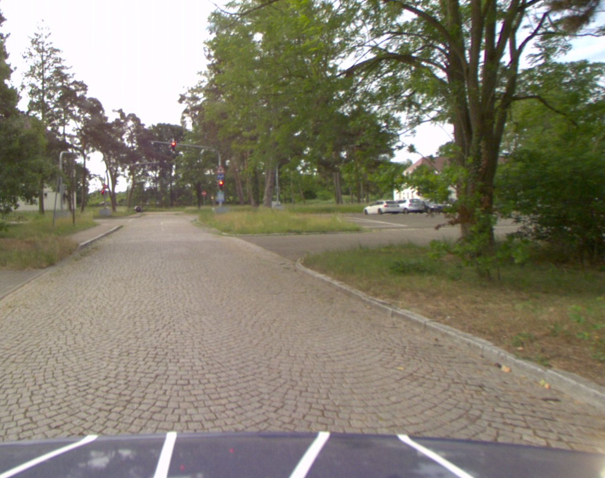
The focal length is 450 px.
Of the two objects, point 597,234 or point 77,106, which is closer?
point 597,234

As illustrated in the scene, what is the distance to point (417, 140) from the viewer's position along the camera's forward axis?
1249 cm

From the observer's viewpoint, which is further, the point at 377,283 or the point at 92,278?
the point at 92,278

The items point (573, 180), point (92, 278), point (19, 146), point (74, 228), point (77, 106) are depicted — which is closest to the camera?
point (573, 180)

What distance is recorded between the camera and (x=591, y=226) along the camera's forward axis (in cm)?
1009

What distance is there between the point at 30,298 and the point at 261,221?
59.5ft

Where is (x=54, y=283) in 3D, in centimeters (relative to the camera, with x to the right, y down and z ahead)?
(-557, 106, 914)

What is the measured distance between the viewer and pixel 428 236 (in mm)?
21395

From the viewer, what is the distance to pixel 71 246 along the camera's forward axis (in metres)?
13.6

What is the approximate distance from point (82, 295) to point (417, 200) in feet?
19.4

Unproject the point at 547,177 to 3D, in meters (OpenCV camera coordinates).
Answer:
(4.19, -1.18, 9.86)

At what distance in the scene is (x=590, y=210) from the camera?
10.4 meters

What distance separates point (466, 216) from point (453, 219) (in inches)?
28.6

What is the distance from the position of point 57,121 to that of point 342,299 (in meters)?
52.0

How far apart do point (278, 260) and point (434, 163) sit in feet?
21.7

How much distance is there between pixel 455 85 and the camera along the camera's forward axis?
8911mm

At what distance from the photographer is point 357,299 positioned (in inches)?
320

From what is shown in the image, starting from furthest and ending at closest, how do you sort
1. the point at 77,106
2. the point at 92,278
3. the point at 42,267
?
1. the point at 77,106
2. the point at 42,267
3. the point at 92,278

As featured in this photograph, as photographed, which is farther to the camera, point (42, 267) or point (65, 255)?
point (65, 255)

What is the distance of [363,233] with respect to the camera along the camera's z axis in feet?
77.8

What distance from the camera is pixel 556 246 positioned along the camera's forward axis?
1061cm

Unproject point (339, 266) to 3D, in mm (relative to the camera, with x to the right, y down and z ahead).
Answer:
(598, 577, 10286)

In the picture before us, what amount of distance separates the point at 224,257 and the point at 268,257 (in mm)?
1374
